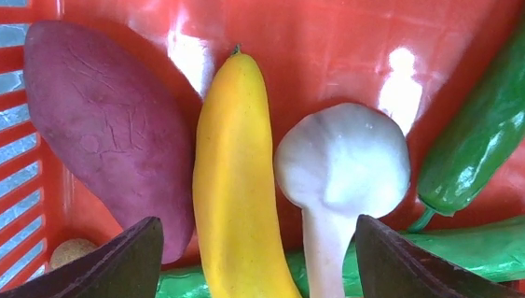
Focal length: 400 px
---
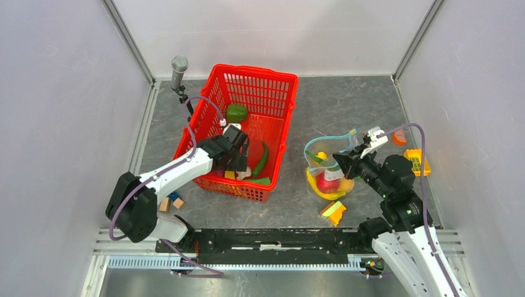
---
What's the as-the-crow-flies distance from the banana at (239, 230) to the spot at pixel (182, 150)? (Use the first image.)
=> Around 4.4 cm
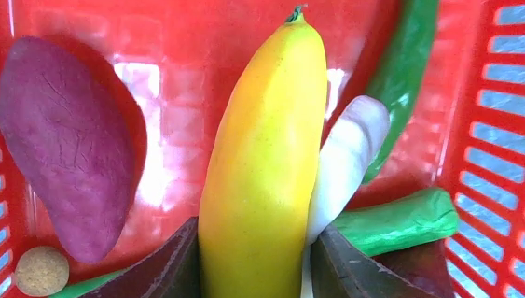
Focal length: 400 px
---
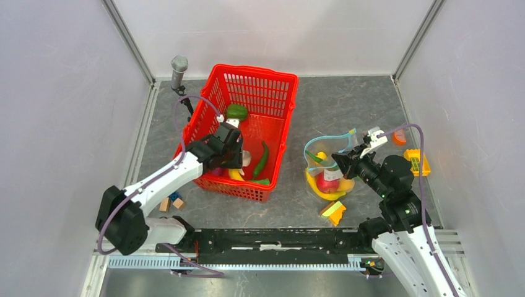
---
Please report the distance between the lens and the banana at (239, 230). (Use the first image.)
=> Around 15.9 cm
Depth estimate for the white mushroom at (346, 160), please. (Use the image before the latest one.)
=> Around 13.1 cm
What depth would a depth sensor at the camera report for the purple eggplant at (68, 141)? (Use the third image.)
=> Around 18.3 cm
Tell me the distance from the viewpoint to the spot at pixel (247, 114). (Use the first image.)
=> Around 16.2 cm
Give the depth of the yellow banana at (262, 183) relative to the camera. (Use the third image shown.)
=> Around 11.4 cm
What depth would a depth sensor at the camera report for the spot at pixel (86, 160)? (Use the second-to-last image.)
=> Around 18.6 cm
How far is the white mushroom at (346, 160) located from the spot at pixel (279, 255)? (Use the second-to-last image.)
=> Around 3.8 cm
